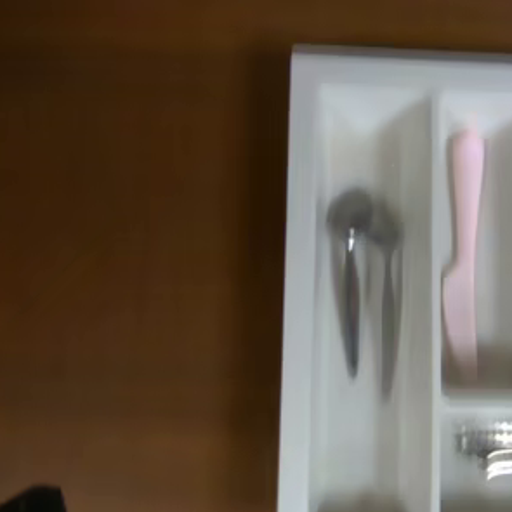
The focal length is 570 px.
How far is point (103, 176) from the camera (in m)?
0.40
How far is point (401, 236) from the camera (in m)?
0.40
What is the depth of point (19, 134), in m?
0.40
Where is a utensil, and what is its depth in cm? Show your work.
Pixel: (467, 146)
Edge pixels: (458, 370), (466, 130)
Apparent size = √((466 - 458)² + (370 - 130)²) = 240 px
True size ≈ 17.1 cm
Depth = focal length · true size / apparent size = 570 · 17.1 / 240 = 40.6 cm
